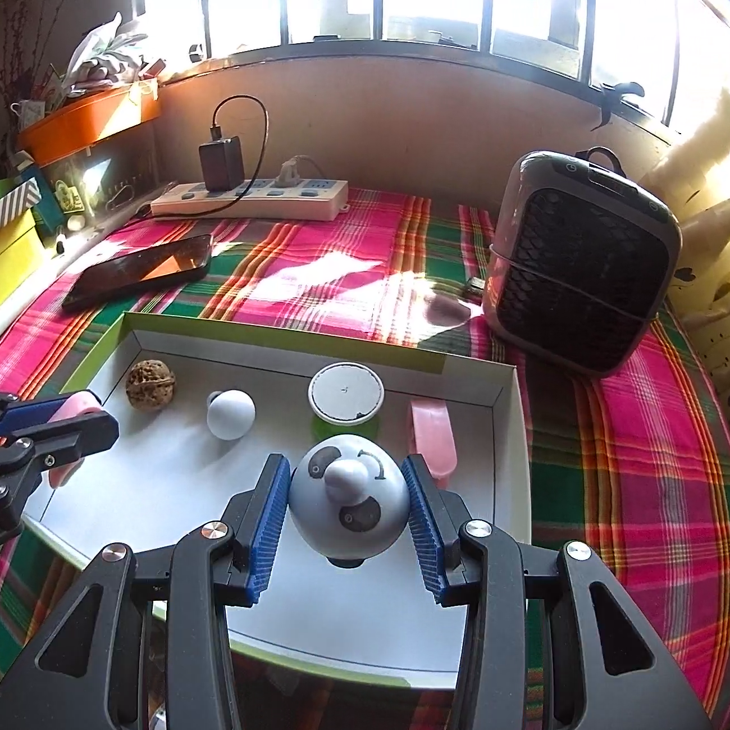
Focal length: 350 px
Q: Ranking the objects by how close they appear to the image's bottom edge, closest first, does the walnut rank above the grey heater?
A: yes
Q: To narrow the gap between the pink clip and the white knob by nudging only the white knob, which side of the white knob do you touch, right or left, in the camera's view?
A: left
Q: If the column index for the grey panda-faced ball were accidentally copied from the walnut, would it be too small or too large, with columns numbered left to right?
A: too small
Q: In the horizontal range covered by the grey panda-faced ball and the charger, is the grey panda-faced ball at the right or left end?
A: right
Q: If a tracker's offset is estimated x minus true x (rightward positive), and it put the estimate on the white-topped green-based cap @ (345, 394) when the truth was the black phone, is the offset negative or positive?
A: positive
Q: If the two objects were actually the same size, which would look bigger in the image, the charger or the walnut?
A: the walnut
